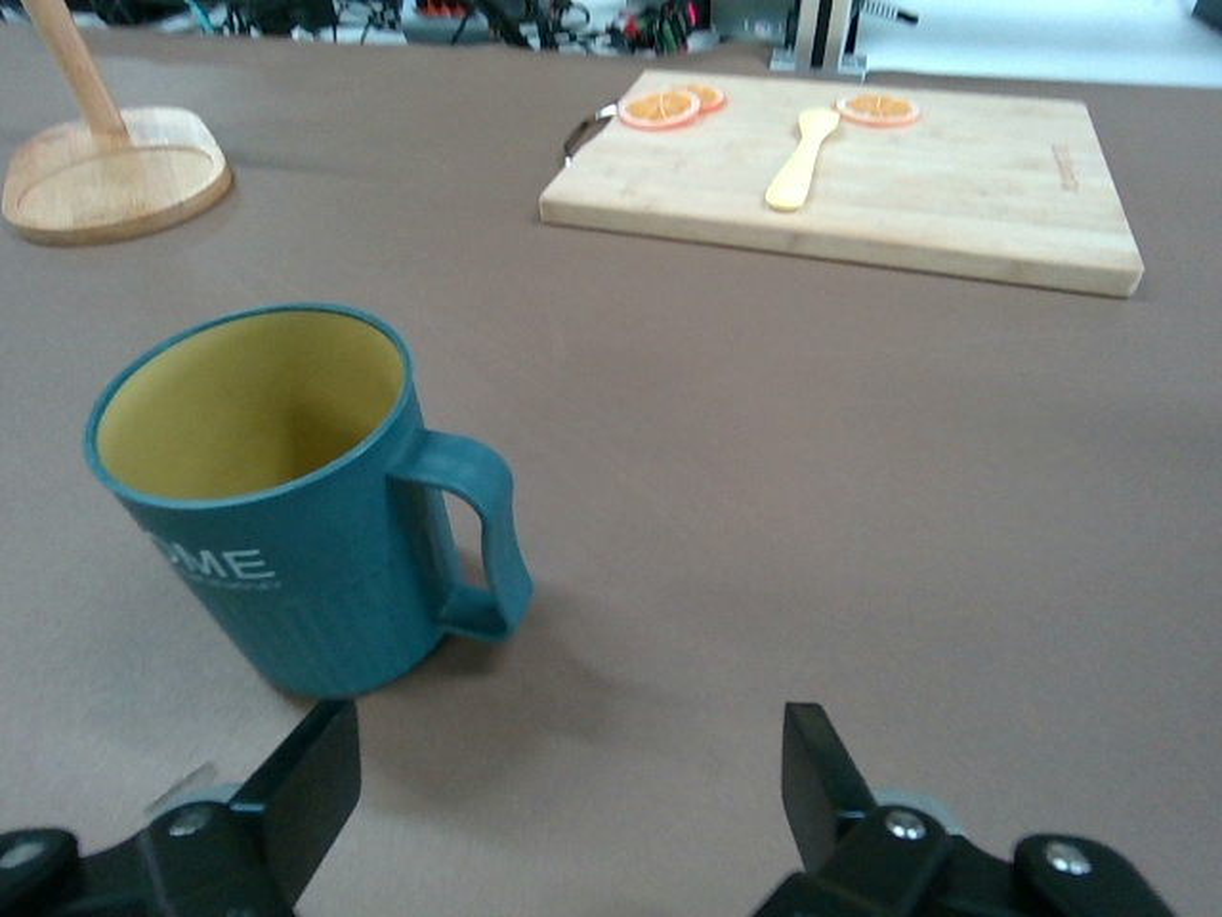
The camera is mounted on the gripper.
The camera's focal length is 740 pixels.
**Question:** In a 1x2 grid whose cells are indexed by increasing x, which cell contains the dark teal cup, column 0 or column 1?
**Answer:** column 0

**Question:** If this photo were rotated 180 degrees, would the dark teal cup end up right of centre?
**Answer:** yes

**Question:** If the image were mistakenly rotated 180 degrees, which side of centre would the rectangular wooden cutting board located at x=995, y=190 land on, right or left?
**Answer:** left

